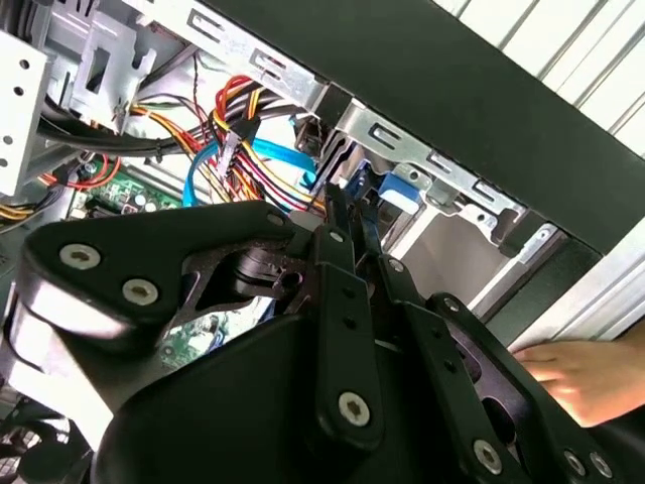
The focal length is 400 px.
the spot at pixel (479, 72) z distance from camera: 0.133 m.
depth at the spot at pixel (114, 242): 0.075 m.
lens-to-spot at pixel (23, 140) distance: 0.153 m.
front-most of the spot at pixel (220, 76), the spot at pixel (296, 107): The spot at pixel (296, 107).
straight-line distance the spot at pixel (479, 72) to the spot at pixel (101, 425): 0.142 m.
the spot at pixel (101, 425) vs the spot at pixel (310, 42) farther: The spot at pixel (310, 42).
